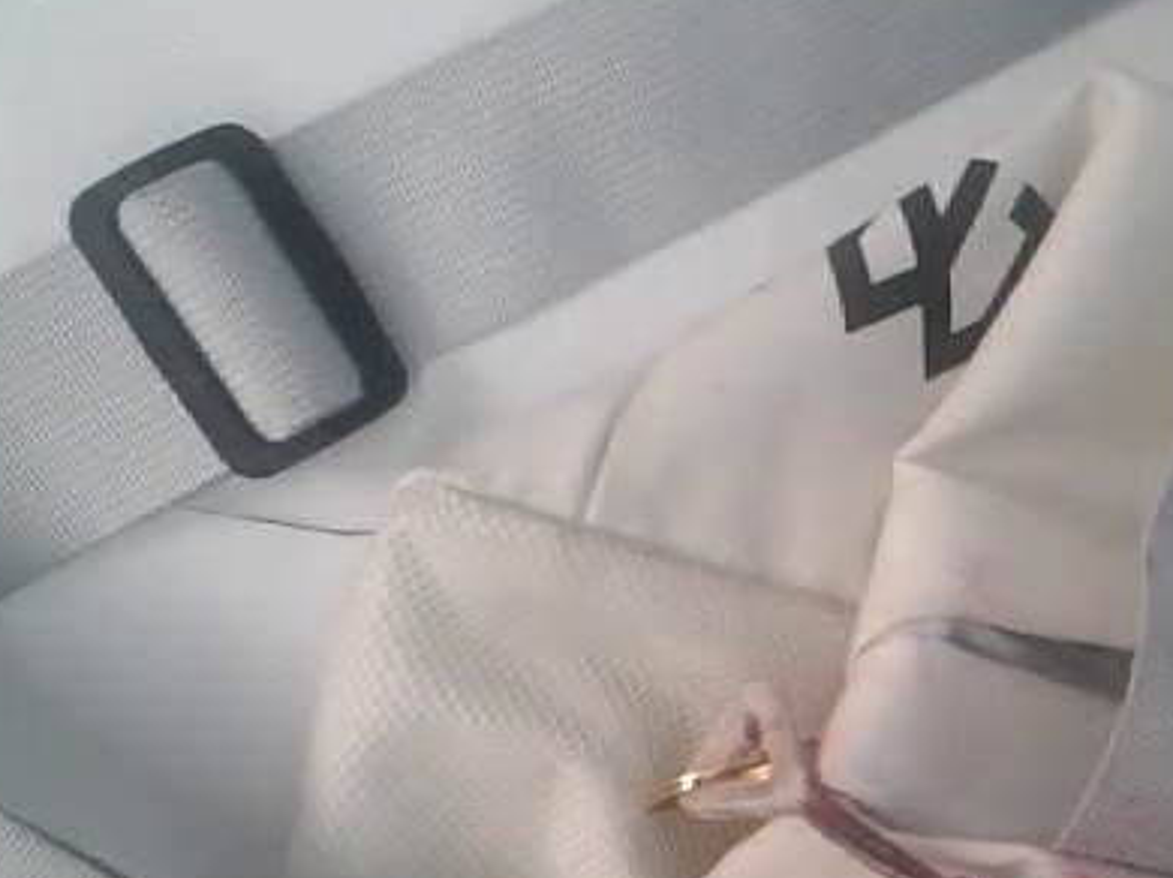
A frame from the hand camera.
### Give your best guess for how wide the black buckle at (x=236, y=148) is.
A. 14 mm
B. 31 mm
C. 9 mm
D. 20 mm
B

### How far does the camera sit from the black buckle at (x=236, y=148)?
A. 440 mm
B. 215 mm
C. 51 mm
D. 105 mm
B

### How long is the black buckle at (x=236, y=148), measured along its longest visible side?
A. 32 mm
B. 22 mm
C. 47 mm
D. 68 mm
C

